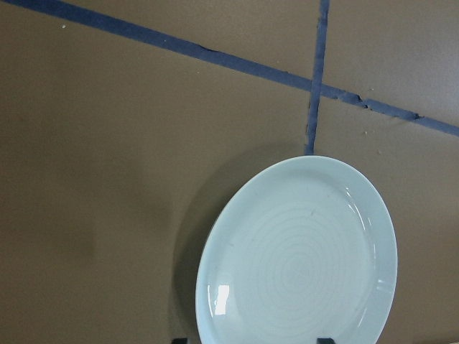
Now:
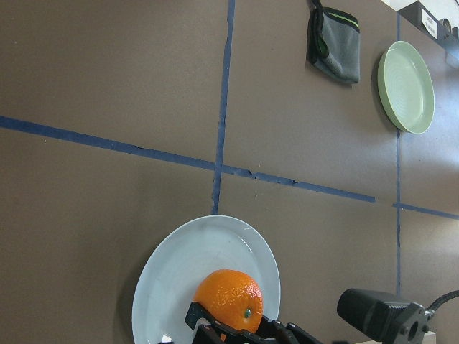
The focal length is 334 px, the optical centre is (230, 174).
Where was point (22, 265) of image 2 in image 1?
[36, 215]
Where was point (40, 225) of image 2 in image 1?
[60, 156]
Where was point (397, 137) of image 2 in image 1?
out of view
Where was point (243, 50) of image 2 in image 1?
out of view
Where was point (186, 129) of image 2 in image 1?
[272, 26]
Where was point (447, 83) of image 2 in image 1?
out of view
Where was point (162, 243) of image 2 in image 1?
[239, 192]
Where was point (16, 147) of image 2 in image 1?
[19, 33]
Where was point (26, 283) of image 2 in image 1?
[43, 241]
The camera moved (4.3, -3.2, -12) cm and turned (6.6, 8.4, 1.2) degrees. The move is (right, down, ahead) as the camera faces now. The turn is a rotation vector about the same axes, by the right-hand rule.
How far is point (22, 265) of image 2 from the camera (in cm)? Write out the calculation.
Same point in image 1: (36, 215)
Lens distortion: small
Without the rotation = (36, 215) rotated by (-6.6, -8.4, -1.2) degrees = (-40, 267)
Shift in x = -40 - 22 = -62 px
Pixels from centre = -40 - 230 = -270 px
Depth = (focal length · move right - pixels from centre · move ahead) / shift = (334 · 4.3 - (-270) · (-12)) / (-62) = (1436.2 - 3240) / (-62) = -1803.8 / (-62) = 29.1 cm
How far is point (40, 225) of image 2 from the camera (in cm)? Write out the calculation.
Same point in image 1: (60, 156)
Lens distortion: small
Without the rotation = (60, 156) rotated by (-6.6, -8.4, -1.2) degrees = (-7, 199)
Shift in x = -7 - 40 = -47 px
Pixels from centre = -7 - 230 = -237 px
Depth = (focal length · move right - pixels from centre · move ahead) / shift = (334 · 4.3 - (-237) · (-12)) / (-47) = (1436.2 - 2844) / (-47) = -1407.8 / (-47) = 30.0 cm
